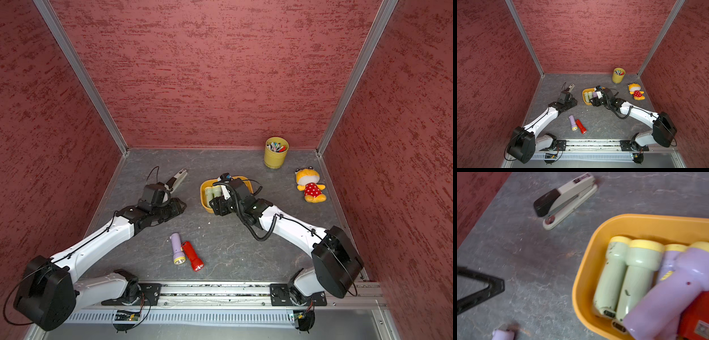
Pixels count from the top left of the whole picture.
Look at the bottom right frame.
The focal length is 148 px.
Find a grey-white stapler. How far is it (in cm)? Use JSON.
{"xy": [564, 199], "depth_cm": 32.6}
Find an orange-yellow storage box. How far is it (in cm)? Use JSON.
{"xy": [583, 283], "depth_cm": 22.0}
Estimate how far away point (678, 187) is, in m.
0.276
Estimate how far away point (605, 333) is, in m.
0.176
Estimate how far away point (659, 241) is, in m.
0.231
